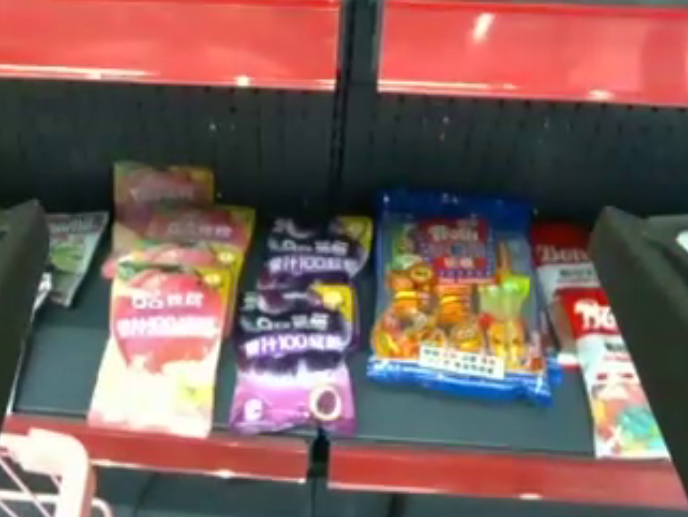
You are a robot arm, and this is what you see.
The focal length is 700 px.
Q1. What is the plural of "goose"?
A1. Geese

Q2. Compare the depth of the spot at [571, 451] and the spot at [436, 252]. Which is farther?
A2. the spot at [436, 252]

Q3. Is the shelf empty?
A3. No, it holds several bags.

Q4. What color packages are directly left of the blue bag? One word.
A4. Purple

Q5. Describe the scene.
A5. Several colorful bags of packaged snacks or candy lie on a dark store shelf with red edging. There are pink, purple, blue and red-and-white packages, with a dark perforated panel behind them. Dark gripper fingers show at the left and right edges.

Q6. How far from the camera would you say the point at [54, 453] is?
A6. 366 millimeters

